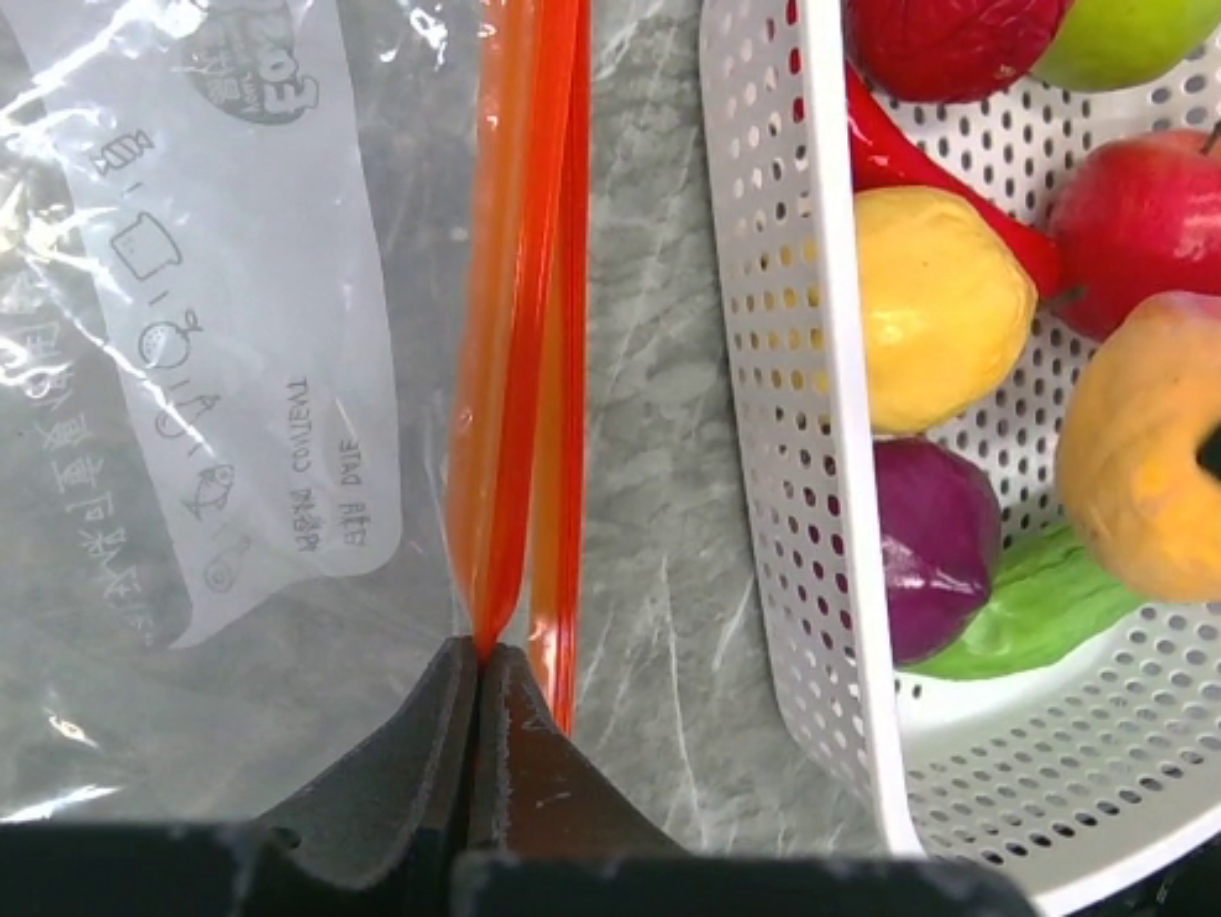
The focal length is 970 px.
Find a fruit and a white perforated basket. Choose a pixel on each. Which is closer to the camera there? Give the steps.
Fruit: at (945, 295), depth ≈ 26.5 cm
White perforated basket: at (1071, 777), depth ≈ 36.9 cm
Depths: 26.5 < 36.9
Closer: fruit
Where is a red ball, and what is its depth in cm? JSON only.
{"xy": [952, 25], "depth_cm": 27.4}
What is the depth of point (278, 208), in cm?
26.3
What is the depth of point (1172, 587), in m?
0.258
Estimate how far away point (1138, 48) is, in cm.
30.6
